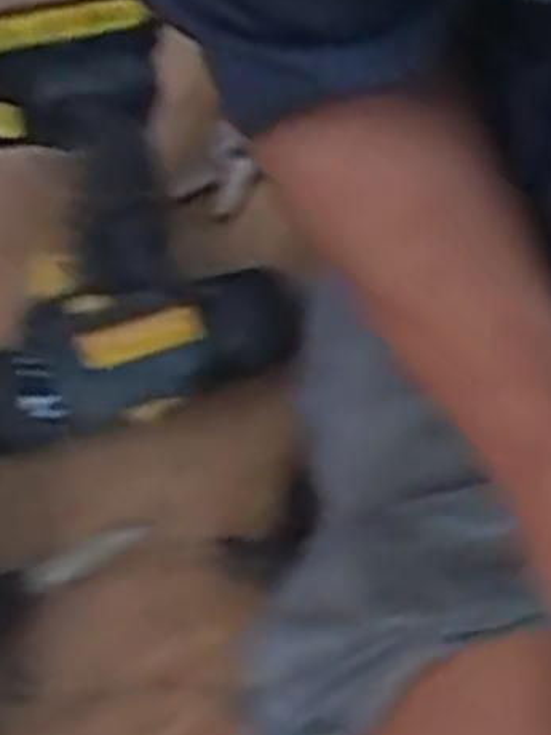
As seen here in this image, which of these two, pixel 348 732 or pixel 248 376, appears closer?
pixel 348 732

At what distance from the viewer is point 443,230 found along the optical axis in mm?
358

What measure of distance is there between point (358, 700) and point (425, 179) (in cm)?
18.9

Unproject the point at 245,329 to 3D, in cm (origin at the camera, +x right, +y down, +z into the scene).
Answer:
(-1.5, -1.7, 54.1)

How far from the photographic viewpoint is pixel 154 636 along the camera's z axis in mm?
480

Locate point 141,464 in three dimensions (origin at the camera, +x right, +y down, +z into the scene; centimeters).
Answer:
(-6.5, 4.7, 53.5)

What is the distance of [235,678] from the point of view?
47.7 cm

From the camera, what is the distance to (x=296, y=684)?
419 mm

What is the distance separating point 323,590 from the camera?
0.421 metres

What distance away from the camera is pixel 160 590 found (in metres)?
0.492

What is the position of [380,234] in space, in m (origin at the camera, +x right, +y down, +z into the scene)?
(0.034, -0.042, 0.358)

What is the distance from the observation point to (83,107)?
0.571 meters

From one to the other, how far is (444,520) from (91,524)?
19.4 cm

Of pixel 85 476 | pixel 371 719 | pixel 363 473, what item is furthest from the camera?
pixel 85 476

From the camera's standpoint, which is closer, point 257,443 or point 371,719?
point 371,719

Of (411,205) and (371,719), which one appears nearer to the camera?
(411,205)

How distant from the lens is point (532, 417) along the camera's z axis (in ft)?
1.140

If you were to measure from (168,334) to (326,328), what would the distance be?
0.242 ft

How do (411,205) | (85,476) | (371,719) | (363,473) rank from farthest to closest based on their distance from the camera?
1. (85,476)
2. (363,473)
3. (371,719)
4. (411,205)

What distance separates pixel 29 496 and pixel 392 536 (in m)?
0.184

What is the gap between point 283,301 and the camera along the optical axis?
551 mm

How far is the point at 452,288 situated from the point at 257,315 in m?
0.197

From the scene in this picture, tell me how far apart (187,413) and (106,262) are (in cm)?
8.5
